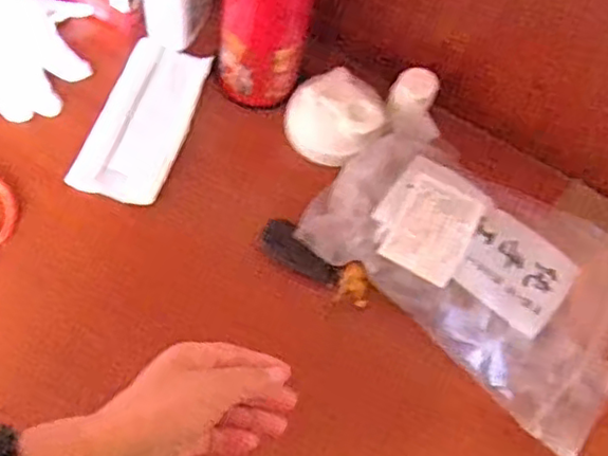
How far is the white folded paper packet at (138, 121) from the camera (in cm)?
63.7
